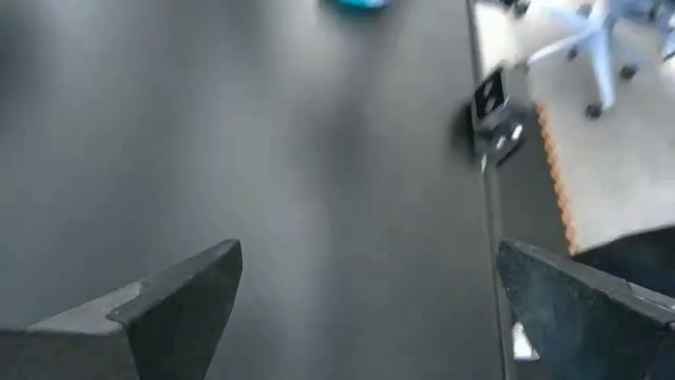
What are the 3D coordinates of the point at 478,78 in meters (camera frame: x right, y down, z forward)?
(0.141, -0.118, 0.349)

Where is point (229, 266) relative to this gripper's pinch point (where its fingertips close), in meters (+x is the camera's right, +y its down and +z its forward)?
(-0.042, 0.002, -0.013)

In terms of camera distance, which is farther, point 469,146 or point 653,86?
point 653,86

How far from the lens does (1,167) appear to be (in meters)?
0.231

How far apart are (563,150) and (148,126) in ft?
5.256

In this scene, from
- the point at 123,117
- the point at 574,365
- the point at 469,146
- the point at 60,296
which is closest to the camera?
the point at 574,365

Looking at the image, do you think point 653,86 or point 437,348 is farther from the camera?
point 653,86

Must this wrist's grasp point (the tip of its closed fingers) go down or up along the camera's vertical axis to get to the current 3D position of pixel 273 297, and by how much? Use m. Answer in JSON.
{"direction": "down", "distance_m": 0.054}

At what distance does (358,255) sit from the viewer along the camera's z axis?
262mm

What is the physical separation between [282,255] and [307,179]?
0.208ft

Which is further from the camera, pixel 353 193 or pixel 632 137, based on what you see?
pixel 632 137

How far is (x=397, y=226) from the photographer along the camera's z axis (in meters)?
0.277

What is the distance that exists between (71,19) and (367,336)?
34.7 centimetres

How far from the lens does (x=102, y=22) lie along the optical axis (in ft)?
0.930

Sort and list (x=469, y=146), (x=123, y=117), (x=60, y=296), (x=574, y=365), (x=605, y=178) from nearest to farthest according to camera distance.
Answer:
(x=574, y=365)
(x=60, y=296)
(x=123, y=117)
(x=469, y=146)
(x=605, y=178)

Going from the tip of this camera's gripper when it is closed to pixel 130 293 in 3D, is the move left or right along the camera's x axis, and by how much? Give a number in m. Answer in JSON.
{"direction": "left", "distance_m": 0.052}

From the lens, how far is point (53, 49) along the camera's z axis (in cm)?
26.7

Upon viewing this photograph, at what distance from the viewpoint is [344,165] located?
0.935 ft

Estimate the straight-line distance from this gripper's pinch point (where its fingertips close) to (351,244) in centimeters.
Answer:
15.6

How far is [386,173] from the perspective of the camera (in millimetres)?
291

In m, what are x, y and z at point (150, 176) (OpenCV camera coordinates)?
(-0.140, -0.012, 0.250)

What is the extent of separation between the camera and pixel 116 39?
0.281 meters

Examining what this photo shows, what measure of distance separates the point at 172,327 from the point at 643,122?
2135mm

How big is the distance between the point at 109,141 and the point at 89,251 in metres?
0.082

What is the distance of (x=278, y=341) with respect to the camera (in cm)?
23.2

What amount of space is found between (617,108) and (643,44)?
40.0 cm

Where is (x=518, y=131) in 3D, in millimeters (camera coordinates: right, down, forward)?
(151, -52, 288)
